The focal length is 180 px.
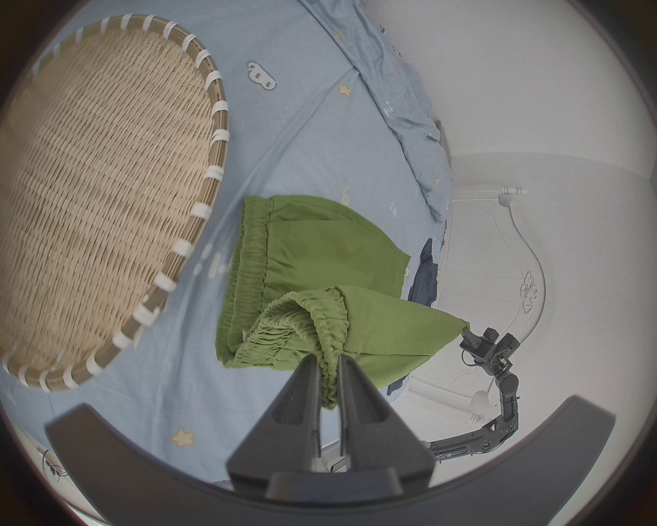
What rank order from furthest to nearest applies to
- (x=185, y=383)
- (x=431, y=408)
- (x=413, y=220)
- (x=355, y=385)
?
(x=431, y=408) → (x=413, y=220) → (x=185, y=383) → (x=355, y=385)

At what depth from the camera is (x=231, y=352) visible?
6.59 inches

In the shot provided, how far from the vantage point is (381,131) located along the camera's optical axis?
0.38 meters

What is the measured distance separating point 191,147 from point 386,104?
1.605 feet

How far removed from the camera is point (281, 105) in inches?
7.39

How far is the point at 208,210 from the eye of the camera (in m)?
0.10

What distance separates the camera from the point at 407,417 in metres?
0.75

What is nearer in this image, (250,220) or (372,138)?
(250,220)

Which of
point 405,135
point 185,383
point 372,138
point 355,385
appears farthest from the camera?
point 405,135

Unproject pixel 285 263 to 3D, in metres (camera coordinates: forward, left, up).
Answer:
(0.211, 0.051, 0.000)

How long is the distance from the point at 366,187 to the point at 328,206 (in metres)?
0.14

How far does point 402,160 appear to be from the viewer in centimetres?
48.2

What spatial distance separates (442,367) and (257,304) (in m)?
1.06

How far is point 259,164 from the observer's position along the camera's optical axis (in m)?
0.18

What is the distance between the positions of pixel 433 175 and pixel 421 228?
216 mm

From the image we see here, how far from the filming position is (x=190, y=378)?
0.14 metres

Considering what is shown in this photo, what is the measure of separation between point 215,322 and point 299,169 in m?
0.22

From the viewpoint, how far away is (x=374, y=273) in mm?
371

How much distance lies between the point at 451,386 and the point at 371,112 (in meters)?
1.21

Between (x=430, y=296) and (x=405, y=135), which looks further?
(x=430, y=296)

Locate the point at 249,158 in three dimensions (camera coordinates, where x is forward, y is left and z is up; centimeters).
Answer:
(17.4, 8.9, 11.9)

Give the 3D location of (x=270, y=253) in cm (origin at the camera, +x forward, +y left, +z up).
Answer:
(19.5, 6.5, 1.1)

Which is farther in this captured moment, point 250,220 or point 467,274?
point 467,274
